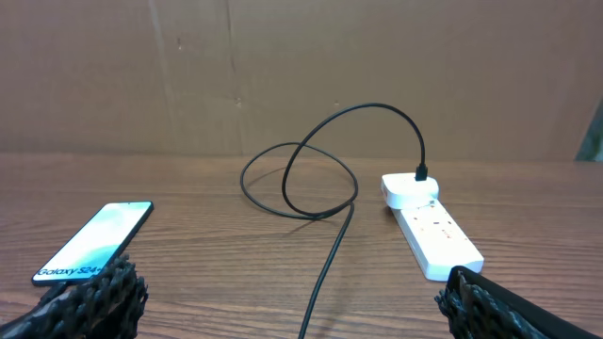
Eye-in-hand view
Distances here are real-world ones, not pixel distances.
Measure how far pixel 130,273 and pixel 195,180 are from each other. That's roughly 48.5cm.
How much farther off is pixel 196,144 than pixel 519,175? About 11.3cm.
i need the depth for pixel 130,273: Approximately 8.7cm.
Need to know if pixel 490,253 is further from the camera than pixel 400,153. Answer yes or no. no
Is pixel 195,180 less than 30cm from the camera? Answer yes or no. no
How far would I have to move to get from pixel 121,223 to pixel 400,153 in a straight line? Around 50.6cm.
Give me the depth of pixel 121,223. 42.0cm from the camera.
